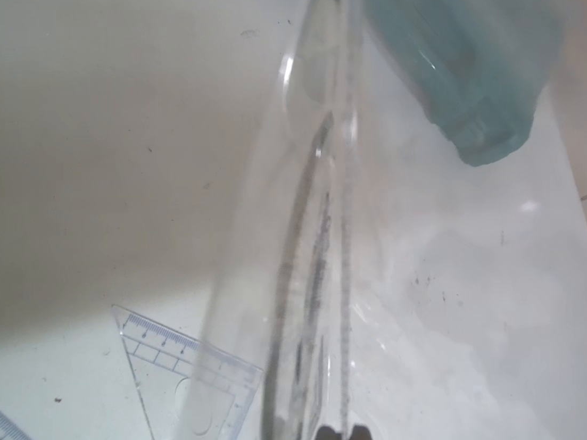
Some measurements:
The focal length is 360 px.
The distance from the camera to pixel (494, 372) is 27 cm.
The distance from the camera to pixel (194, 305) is 20 cm.
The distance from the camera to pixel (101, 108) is 20 cm.
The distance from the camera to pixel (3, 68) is 19 cm.
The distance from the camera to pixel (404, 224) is 26 cm.
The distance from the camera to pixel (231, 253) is 21 cm.
